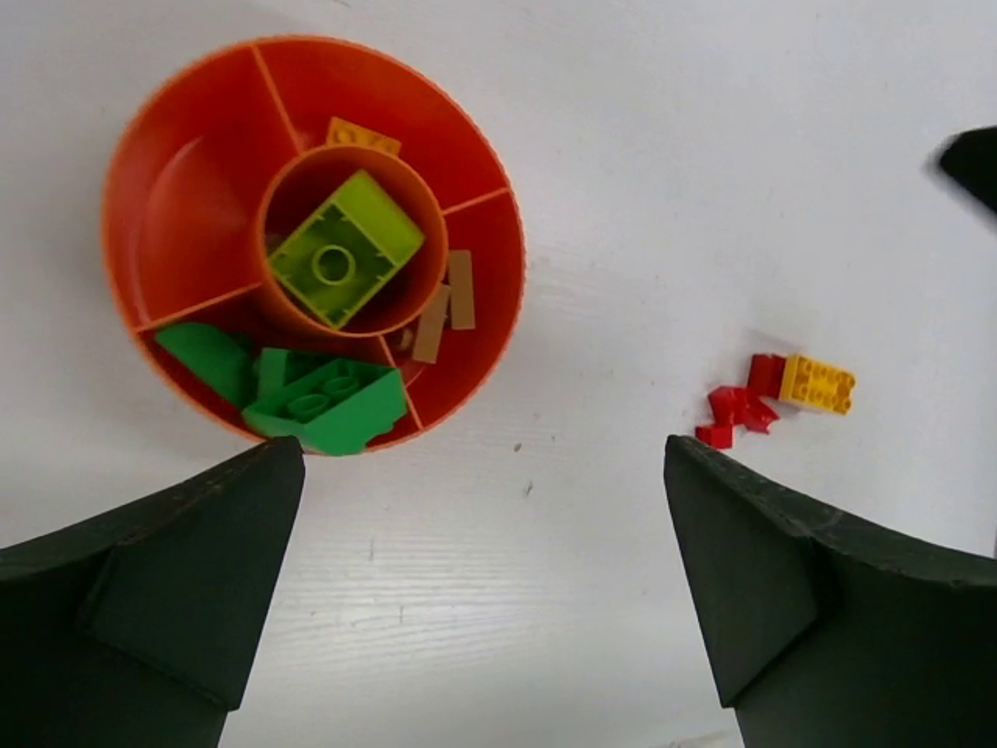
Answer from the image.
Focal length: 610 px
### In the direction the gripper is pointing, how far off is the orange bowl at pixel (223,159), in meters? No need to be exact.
Approximately 0.16 meters.

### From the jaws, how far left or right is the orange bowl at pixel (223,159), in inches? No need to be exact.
Left: 4 inches.

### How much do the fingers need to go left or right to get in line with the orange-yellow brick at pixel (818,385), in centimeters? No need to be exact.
Right: 22 centimeters.

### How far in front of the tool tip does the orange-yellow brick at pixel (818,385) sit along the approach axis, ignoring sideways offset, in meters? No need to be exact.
Approximately 0.18 meters.

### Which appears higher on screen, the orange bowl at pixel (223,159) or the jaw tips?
The orange bowl at pixel (223,159).

